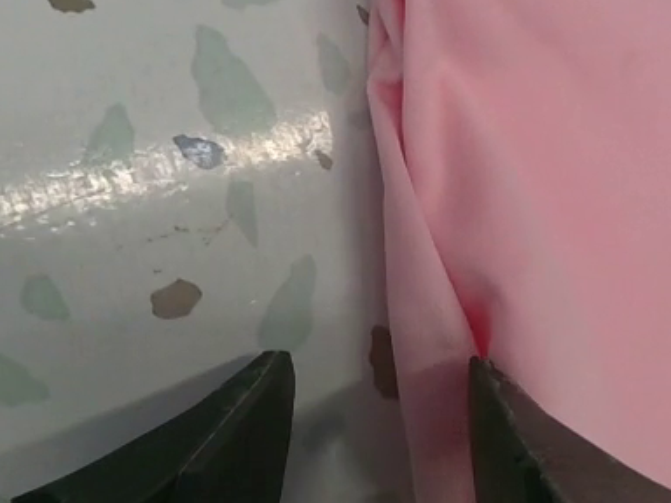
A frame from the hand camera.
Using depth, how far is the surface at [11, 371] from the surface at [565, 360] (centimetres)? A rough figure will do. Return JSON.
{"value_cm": 12}
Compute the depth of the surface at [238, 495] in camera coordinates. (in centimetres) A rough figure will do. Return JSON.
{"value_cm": 10}
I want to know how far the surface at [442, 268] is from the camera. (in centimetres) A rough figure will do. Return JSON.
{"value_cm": 15}
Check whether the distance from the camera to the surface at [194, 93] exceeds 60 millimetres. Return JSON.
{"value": true}
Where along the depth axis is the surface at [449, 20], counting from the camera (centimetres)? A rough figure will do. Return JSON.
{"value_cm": 16}
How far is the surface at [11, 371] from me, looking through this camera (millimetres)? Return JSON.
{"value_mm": 132}
